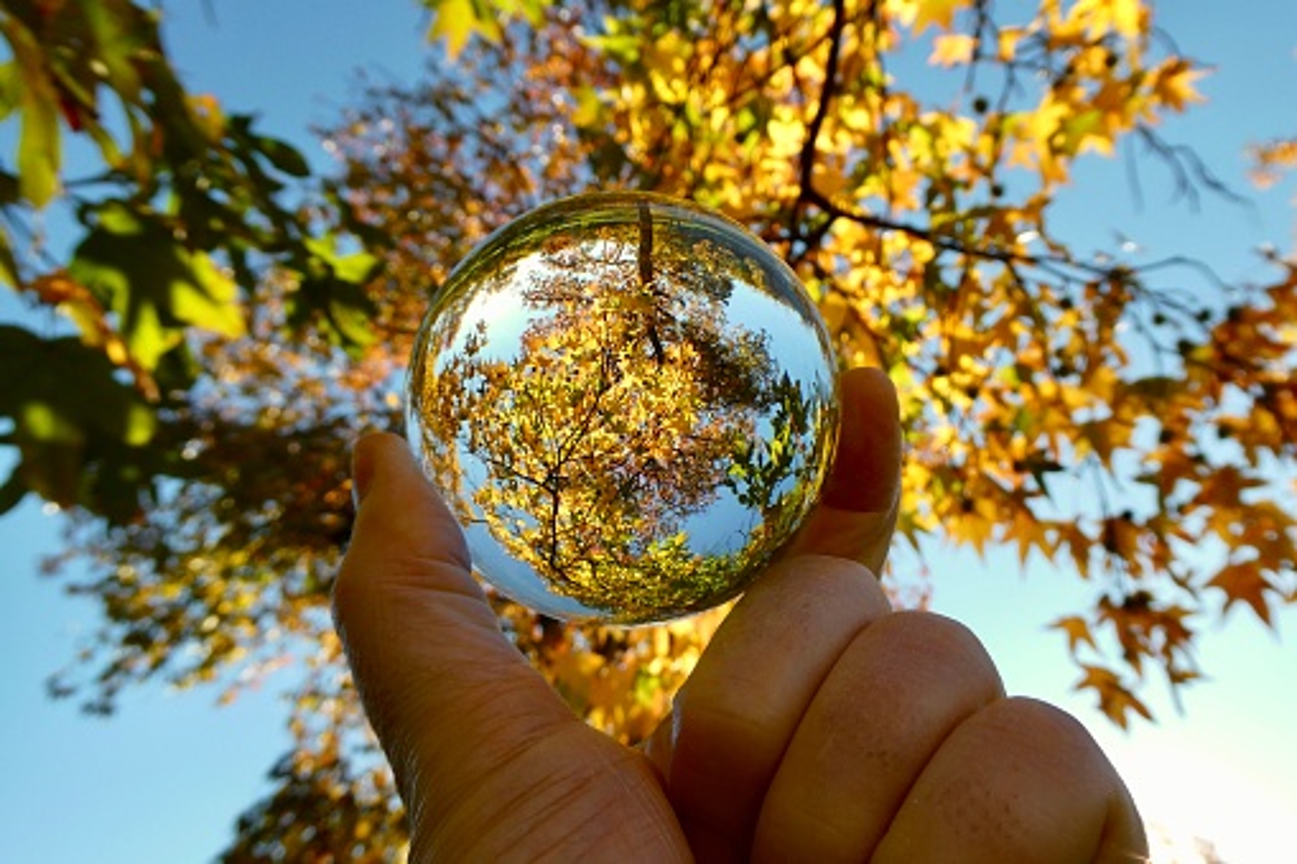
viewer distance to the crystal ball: 22 centimeters
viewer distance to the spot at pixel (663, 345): 22 centimeters
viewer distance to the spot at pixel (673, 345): 22 centimeters
